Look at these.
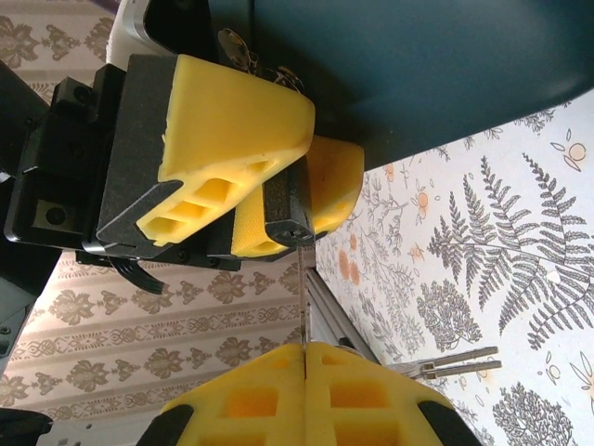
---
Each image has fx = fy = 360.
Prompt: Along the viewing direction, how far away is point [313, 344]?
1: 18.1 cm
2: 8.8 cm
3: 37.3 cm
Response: 2

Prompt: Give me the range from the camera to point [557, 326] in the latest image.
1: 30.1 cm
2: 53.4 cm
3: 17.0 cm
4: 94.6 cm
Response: 3

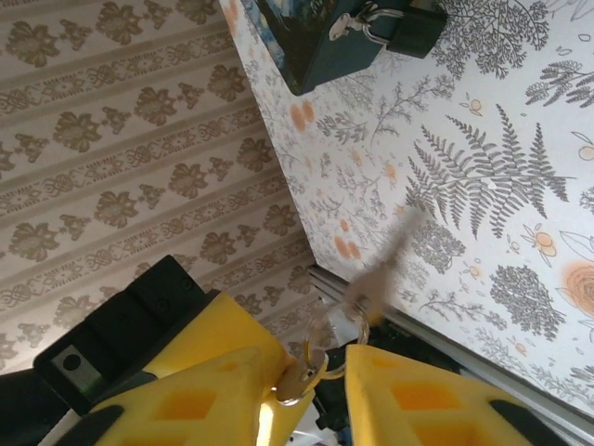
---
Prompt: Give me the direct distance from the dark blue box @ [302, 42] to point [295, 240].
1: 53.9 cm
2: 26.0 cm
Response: 1

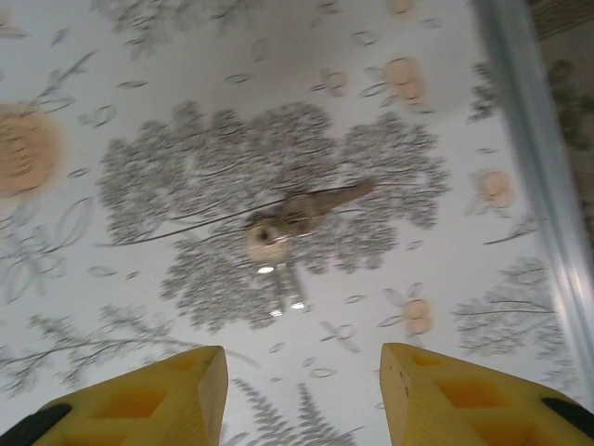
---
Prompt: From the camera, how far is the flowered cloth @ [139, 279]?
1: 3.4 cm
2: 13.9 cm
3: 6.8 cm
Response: 2

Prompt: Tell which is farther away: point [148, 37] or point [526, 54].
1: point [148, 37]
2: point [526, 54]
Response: 2

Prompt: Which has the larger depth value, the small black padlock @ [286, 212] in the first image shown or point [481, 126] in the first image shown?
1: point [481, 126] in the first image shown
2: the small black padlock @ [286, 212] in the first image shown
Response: 2

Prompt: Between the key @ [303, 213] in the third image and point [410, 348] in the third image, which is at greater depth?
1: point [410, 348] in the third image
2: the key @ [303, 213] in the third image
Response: 2

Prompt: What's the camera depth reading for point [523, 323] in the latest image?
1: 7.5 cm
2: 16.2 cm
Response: 2

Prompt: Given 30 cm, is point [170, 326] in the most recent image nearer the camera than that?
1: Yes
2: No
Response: 1

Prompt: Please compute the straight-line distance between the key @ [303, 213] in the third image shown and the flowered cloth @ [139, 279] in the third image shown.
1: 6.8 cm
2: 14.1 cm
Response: 1

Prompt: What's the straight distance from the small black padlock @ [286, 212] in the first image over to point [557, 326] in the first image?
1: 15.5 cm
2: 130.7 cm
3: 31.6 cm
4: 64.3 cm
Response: 1

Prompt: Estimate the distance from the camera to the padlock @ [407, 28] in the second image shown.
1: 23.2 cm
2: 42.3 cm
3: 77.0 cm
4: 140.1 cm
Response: 1

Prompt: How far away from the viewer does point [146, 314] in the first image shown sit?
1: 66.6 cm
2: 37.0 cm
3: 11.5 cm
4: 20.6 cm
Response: 1

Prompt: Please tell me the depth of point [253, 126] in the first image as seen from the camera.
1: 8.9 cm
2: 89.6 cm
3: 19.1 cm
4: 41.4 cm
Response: 1

